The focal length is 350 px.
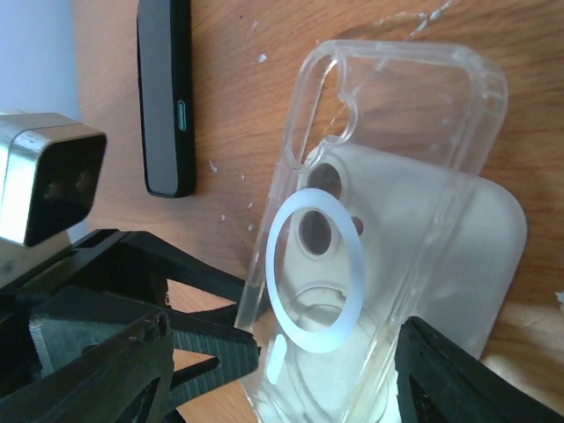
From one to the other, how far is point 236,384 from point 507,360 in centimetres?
16.0

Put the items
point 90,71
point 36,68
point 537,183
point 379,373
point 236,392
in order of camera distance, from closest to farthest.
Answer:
point 537,183 < point 379,373 < point 236,392 < point 90,71 < point 36,68

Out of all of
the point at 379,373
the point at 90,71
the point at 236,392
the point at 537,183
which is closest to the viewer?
the point at 537,183

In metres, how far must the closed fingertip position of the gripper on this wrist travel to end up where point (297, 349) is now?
0.05

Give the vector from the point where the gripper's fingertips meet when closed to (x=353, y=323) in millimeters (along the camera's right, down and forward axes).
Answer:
(22, 5, 17)

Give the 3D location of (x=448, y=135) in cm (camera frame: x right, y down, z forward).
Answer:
(4.8, -2.1, 9.8)

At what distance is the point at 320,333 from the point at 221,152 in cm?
12.0

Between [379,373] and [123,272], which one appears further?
[123,272]

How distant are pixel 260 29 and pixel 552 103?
0.419ft

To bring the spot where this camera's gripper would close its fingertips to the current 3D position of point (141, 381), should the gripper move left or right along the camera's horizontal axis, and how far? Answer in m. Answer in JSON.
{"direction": "left", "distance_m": 0.032}

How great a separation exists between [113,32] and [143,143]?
185 millimetres

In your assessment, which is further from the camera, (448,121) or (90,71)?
(90,71)

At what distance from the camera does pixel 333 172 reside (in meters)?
0.12

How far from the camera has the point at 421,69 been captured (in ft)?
0.34

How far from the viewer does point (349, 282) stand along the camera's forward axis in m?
0.11

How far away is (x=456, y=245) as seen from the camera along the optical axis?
0.09 m

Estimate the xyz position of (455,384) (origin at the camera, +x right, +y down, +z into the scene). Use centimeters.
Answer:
(3.2, 3.2, 6.3)

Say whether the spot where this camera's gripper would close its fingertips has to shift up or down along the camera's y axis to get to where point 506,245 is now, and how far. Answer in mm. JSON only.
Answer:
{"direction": "up", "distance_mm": 24}

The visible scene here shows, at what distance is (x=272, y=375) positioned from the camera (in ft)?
0.51

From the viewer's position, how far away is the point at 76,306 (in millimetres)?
124

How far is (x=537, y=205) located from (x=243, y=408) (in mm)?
189

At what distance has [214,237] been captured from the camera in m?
0.22

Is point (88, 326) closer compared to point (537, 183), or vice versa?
point (537, 183)

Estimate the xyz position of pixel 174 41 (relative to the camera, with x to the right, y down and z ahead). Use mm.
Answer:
(-68, -106, 216)

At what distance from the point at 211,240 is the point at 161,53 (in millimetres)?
129

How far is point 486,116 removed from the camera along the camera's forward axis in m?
0.09

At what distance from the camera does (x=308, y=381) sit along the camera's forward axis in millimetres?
134
